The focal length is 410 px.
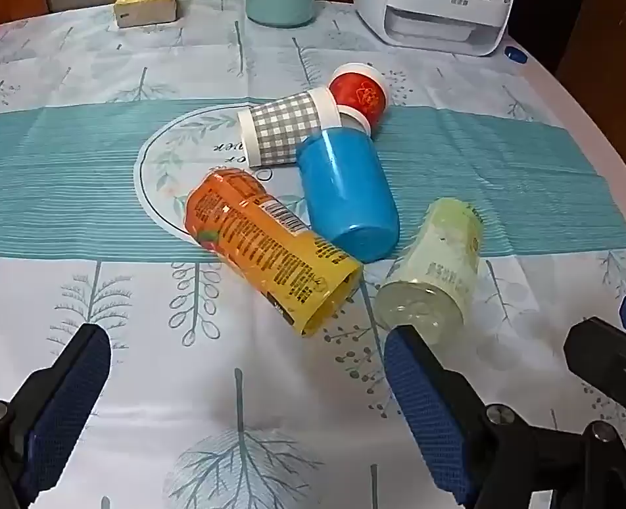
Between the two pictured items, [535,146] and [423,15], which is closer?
[535,146]

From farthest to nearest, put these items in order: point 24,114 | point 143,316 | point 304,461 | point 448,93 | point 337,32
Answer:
point 337,32
point 448,93
point 24,114
point 143,316
point 304,461

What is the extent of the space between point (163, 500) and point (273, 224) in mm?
191

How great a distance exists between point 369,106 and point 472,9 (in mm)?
342

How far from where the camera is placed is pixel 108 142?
0.37 metres

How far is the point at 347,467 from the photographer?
23.3cm

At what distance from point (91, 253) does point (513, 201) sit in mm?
418

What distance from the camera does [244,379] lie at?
0.844 feet

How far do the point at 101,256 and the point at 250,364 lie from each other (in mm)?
148

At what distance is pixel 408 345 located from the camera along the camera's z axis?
10.8cm

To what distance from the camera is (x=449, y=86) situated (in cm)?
53.0

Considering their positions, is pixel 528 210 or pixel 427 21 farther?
pixel 427 21

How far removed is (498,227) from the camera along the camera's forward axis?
1.232 feet

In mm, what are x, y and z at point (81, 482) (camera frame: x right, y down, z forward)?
(-137, 149, 195)

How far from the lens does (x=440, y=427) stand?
0.273ft

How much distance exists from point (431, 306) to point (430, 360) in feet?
0.55

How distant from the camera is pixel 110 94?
1.373 feet

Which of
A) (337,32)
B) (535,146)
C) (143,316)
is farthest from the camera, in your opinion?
(337,32)

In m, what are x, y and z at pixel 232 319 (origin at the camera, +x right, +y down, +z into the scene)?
(-0.056, 0.046, 0.282)

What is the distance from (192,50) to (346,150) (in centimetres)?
33.1

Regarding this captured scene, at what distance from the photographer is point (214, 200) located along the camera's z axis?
0.881 feet

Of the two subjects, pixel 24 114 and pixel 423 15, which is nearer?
pixel 24 114

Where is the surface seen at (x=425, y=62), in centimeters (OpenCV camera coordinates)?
(18.5, -29.0, 56.4)
